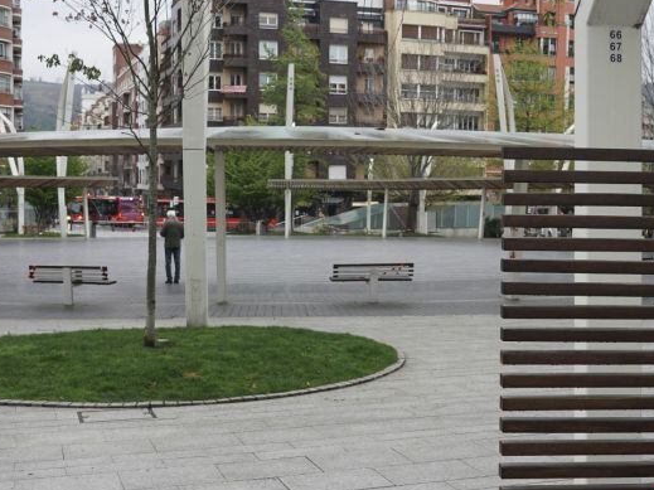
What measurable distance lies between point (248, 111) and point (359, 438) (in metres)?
67.1

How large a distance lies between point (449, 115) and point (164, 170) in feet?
101

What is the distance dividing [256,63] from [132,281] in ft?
173

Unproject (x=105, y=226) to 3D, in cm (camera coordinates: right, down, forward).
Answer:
(-1502, -127, 6275)

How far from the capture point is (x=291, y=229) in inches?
2113

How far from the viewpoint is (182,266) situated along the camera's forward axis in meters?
24.2

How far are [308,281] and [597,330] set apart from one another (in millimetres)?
18608

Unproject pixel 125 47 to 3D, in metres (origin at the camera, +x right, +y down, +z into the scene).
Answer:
(-2.53, -2.48, 11.67)

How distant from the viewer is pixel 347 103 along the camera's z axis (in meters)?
74.7

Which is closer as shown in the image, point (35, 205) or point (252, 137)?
point (252, 137)

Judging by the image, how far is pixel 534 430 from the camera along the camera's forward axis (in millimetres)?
3479

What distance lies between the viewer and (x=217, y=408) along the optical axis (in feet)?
27.5

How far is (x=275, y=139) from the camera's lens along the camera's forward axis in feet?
52.1

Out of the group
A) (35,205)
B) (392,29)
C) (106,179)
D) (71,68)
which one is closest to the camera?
(71,68)

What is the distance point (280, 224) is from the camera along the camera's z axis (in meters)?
56.5

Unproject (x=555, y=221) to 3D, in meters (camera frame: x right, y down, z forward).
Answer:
(0.88, -0.09, 3.53)

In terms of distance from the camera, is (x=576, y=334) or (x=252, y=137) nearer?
(x=576, y=334)

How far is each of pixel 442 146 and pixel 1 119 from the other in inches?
1262

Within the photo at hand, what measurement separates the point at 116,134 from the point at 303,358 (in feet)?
28.8

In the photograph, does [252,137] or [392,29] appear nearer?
[252,137]

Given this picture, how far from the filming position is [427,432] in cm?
748

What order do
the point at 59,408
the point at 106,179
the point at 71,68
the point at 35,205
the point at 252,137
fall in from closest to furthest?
the point at 59,408 → the point at 71,68 → the point at 252,137 → the point at 106,179 → the point at 35,205

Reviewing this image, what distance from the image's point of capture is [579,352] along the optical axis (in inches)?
138
